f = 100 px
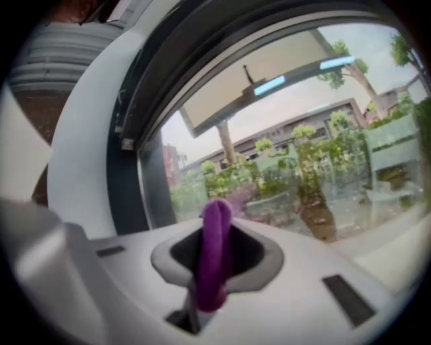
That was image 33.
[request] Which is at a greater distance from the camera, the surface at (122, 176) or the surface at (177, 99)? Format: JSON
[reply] {"answer": "surface at (122, 176)"}
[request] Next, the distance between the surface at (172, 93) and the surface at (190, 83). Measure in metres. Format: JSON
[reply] {"answer_m": 0.040}
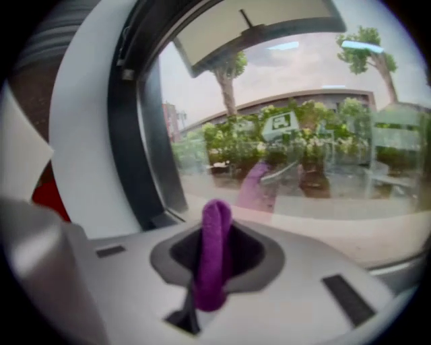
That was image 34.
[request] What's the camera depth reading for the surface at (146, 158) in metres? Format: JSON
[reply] {"answer_m": 0.346}
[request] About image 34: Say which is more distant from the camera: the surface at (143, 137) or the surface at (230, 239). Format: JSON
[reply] {"answer": "surface at (143, 137)"}
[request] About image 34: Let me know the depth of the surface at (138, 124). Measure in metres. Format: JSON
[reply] {"answer_m": 0.312}
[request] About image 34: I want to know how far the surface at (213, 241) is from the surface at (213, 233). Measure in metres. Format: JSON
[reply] {"answer_m": 0.008}
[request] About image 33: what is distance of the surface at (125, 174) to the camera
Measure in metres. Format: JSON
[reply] {"answer_m": 0.287}
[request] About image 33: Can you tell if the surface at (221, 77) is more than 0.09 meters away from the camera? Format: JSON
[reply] {"answer": true}
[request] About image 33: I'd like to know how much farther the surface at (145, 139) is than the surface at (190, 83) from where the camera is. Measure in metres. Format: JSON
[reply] {"answer_m": 0.132}
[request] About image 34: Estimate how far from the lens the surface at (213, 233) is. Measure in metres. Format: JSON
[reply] {"answer_m": 0.080}
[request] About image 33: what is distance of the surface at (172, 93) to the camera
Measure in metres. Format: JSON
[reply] {"answer_m": 0.154}
